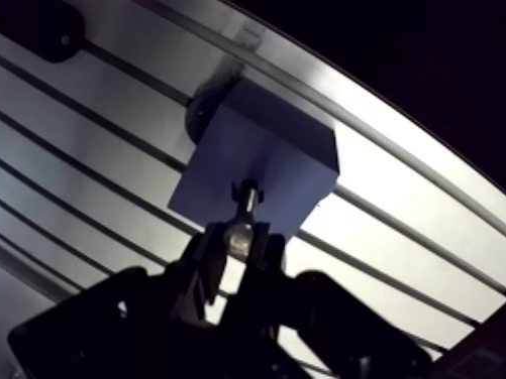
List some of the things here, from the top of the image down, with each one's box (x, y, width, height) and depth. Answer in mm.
black plastic part: [185, 75, 55, 69], 251 mm
blue box: [169, 79, 170, 160], 198 mm

